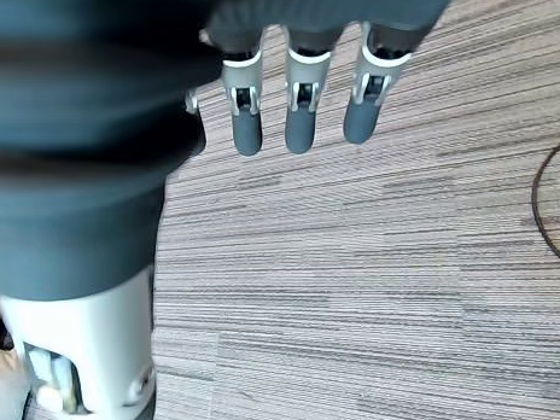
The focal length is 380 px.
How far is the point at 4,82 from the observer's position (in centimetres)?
3.8

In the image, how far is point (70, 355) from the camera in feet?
0.199

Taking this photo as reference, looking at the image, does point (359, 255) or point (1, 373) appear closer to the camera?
point (359, 255)

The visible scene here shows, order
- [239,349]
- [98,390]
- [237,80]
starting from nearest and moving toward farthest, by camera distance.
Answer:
[98,390] < [237,80] < [239,349]

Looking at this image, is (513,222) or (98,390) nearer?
(98,390)

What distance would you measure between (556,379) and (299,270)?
38.9cm

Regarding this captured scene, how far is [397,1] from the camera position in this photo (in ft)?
0.253

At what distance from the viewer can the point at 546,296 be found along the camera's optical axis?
0.570 meters

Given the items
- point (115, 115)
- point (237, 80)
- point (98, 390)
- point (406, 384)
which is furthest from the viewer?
point (406, 384)

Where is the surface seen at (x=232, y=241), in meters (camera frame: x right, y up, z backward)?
(-0.106, -0.070, -0.826)

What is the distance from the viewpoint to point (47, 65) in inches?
1.54

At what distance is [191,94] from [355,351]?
0.651 m

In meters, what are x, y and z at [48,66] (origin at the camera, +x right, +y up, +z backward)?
(-0.025, 0.016, -0.039)

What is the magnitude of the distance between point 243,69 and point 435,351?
1.923ft

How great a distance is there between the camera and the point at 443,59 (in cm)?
74.3

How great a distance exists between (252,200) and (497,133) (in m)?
0.450

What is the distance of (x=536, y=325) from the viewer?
56.4 centimetres

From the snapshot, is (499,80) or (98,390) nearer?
(98,390)

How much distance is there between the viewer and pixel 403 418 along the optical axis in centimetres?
58.9

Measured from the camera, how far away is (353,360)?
64.4 centimetres

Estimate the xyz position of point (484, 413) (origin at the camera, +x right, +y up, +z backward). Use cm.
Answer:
(27.7, -27.9, -55.5)

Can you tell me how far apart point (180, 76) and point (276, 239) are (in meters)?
0.731

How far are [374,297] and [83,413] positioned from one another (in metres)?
0.629
